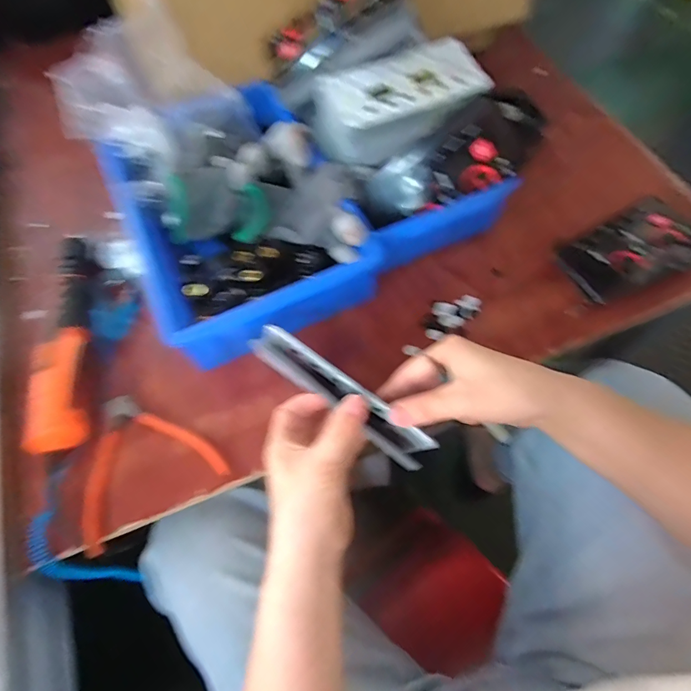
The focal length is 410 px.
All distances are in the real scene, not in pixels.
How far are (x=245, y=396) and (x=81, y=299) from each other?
0.649ft

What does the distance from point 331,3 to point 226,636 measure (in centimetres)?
60.3

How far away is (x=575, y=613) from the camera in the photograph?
0.367 metres

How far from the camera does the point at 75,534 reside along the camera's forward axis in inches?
13.59

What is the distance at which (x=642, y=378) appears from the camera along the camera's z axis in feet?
1.333

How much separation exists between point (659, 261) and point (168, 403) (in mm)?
518

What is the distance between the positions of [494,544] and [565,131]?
0.656 meters

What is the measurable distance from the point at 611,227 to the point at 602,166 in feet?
0.484

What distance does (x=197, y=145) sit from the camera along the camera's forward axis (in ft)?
1.484

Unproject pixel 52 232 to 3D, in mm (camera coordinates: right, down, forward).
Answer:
(-365, -140, 506)

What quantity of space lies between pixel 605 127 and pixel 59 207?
697mm

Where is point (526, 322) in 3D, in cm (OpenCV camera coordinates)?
(19.1, -2.4, 43.4)

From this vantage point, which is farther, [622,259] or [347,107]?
[622,259]

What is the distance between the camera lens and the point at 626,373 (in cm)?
41.5

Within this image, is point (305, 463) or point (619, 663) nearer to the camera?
point (305, 463)

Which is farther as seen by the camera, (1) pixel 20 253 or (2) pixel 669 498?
(1) pixel 20 253

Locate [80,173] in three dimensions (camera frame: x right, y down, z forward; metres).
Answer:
(-0.324, -0.209, 0.498)

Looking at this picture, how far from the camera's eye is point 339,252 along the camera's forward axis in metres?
0.401

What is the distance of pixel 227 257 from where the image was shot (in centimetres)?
43.3

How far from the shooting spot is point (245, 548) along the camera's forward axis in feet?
1.244

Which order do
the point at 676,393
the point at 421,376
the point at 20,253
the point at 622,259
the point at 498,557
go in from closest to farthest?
the point at 421,376, the point at 676,393, the point at 622,259, the point at 20,253, the point at 498,557

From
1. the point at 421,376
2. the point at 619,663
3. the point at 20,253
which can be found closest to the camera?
the point at 421,376

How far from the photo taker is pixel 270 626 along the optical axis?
9.93 inches
